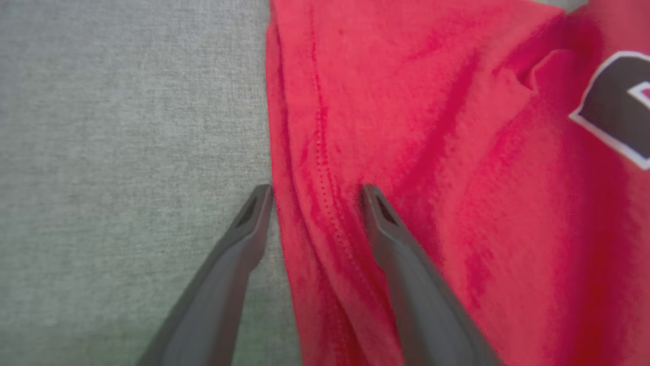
Question: how far apart point (466, 36) and point (135, 17)
(in centimetres) Just the number.
Answer: 15.7

Question: What depth does the camera see point (52, 178) at, in centimetres? Just the number.
Answer: 7.5

Question: So how far away from us is point (478, 27) in this picture, in centimetres? Just the number.
Answer: 13.4

Question: How far does point (49, 298) lie from the point of view of this shot, in centimetres? Just the number.
Answer: 6.8

Question: Given 28 cm, is point (441, 32) nearer the camera than that? (Y/N)
Answer: Y

Question: Which one is more distant from the lens: point (466, 36) or point (135, 17)?
Answer: point (466, 36)

